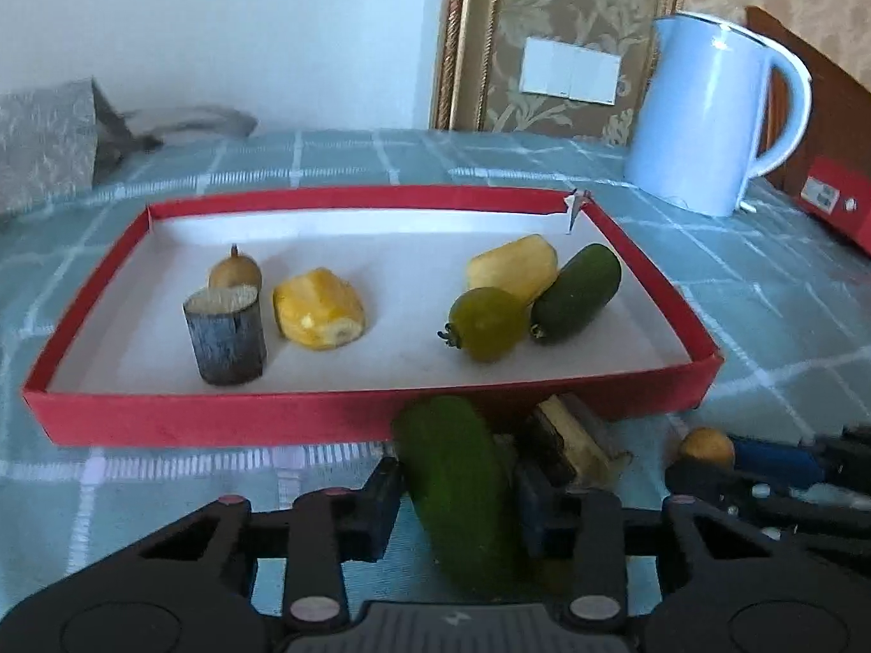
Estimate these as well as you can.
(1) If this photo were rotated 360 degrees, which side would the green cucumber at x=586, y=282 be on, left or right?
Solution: Right
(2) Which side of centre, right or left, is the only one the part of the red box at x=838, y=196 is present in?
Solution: Right
